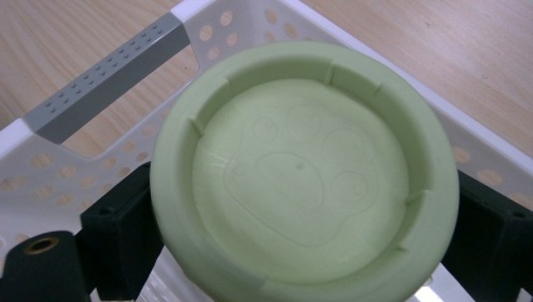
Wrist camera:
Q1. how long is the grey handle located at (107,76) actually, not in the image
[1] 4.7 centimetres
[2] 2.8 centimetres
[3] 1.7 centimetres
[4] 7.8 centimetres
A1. [4] 7.8 centimetres

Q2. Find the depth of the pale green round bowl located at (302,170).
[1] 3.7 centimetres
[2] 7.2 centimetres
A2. [2] 7.2 centimetres

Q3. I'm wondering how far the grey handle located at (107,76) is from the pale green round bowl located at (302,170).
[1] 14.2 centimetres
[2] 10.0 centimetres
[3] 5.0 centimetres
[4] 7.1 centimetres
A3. [2] 10.0 centimetres

